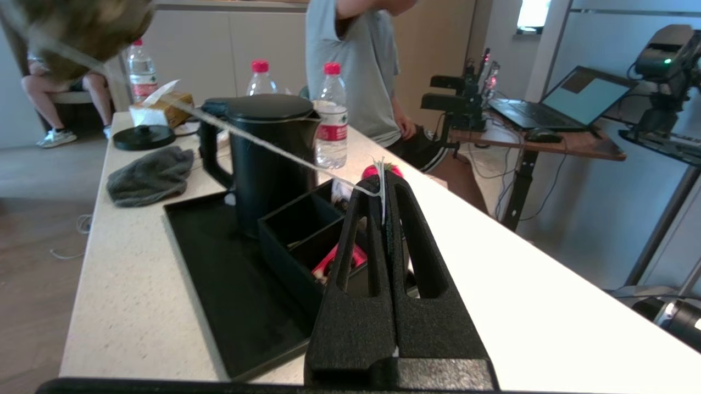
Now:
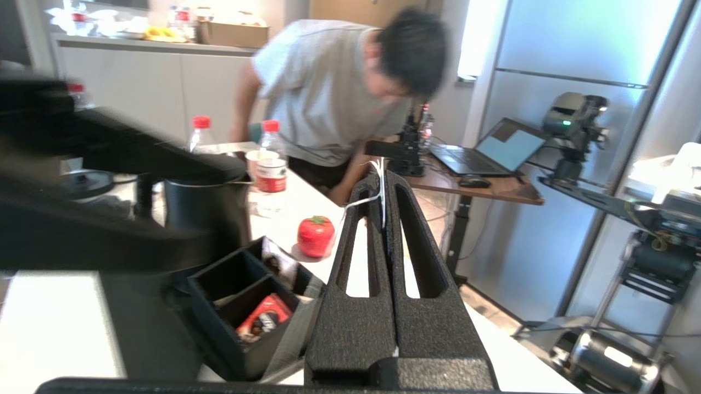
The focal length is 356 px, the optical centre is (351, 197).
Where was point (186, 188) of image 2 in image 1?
[252, 124]
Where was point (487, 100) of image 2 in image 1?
[557, 48]
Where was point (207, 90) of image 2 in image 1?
[255, 49]
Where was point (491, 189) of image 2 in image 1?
[563, 144]
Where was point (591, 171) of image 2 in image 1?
[684, 124]
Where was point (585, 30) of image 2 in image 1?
out of view
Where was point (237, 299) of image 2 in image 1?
[309, 241]
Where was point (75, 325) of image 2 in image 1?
[151, 264]
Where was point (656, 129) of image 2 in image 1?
out of view
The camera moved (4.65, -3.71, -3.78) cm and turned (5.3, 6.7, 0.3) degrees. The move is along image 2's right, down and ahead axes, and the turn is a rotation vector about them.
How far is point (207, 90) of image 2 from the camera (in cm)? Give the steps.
In image 1: (255, 49)
Lens distortion: small
Corrected for the turn = (255, 49) rotated by (-5.3, -6.7, -0.3) degrees = (212, 82)
Shift in y = 82 − 90 = -8 px, too small to triangulate
Depth by eye ≈ 214.3 cm
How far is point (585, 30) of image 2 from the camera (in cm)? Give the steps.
In image 1: out of view, so can't triangulate
Depth by eye ≈ 134.3 cm
